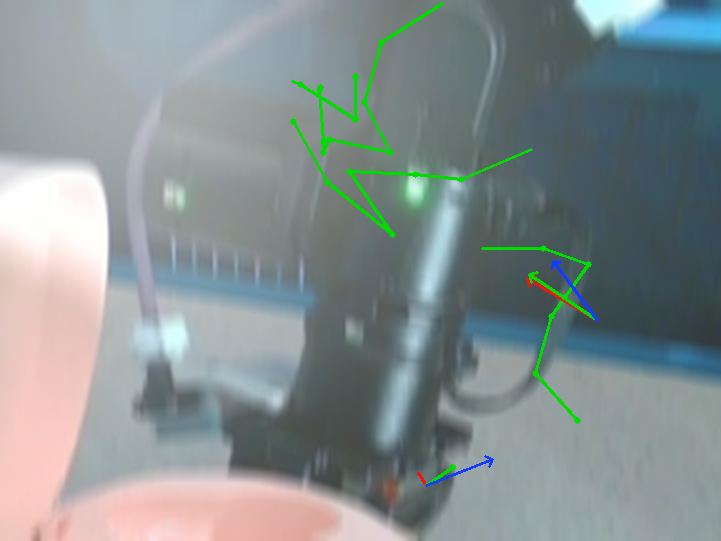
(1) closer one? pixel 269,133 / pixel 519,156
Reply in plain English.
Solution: Between pixel 269,133 and pixel 519,156, the lens is nearest to pixel 269,133.
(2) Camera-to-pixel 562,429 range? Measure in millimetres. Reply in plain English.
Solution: The camera sees pixel 562,429 at a depth of 604mm.
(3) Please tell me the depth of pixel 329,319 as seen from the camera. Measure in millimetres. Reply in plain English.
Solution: From the lens, pixel 329,319 is about 361mm away.
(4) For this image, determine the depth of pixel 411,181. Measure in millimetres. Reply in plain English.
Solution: The distance from the camera to pixel 411,181 is 340mm.
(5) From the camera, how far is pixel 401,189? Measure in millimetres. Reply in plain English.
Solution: Measured from the camera, pixel 401,189 is 343mm away.
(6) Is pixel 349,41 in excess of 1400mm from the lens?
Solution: No
